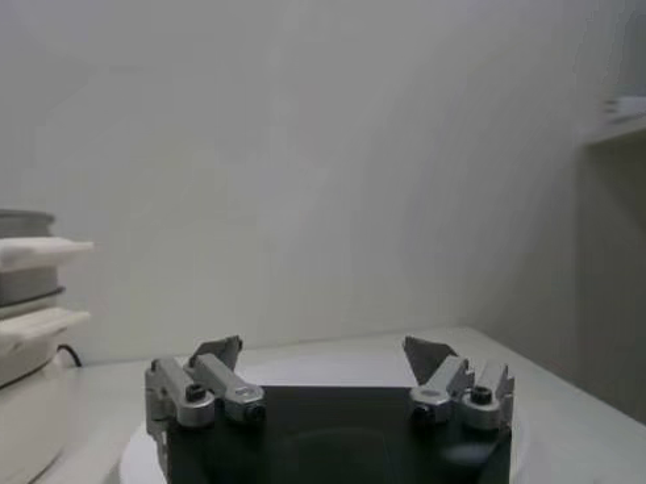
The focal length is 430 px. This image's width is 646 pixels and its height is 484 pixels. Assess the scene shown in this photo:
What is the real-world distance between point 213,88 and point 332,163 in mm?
224

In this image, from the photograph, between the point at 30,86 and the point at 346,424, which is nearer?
the point at 346,424

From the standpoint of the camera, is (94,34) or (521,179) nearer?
(94,34)

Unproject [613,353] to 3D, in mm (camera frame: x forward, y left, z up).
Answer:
(791, -521, -199)

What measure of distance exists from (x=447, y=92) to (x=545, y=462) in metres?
0.574

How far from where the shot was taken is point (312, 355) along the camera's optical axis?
629 mm

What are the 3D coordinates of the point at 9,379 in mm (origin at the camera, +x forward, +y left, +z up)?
(334, 253, -111)

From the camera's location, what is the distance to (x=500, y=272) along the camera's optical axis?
756 millimetres

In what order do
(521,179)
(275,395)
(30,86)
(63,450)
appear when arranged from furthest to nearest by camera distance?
(521,179) → (30,86) → (63,450) → (275,395)

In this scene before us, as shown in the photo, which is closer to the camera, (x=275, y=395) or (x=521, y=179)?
(x=275, y=395)

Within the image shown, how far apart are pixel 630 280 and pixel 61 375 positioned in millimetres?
893

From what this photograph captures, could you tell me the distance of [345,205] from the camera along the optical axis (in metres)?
0.715

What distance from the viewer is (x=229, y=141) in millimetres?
686

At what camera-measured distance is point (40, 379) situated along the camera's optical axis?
365 mm

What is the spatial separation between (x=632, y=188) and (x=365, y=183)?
0.480 metres

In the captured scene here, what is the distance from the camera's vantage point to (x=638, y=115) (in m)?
0.718

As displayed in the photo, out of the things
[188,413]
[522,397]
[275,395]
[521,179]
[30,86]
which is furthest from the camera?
[521,179]

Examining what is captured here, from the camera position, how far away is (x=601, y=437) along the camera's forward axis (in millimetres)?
370

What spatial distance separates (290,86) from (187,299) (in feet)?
1.256

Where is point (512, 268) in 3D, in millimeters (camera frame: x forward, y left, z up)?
(758, -327, -47)

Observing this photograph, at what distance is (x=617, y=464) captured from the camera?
33.0 centimetres

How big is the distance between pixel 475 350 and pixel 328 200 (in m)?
0.318

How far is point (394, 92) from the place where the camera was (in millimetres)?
716
